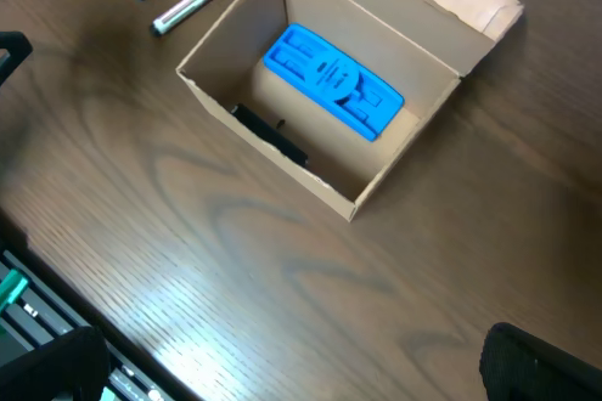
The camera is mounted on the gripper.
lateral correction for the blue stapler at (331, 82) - Right.
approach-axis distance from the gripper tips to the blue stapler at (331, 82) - 33.6cm.
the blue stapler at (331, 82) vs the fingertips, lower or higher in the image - Higher.
